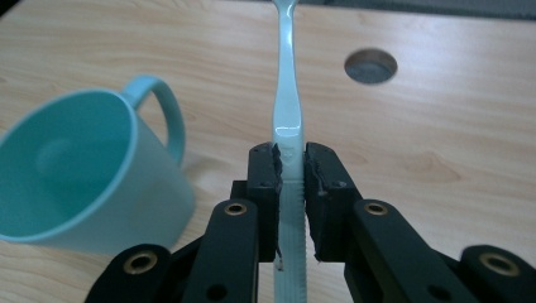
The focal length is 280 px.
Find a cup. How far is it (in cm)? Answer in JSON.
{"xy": [123, 211], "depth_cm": 13.9}
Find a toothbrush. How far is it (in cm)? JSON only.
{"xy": [291, 270], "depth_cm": 9.2}
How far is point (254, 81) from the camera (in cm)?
28.3
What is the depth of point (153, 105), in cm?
28.8
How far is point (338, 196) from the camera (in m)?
0.075
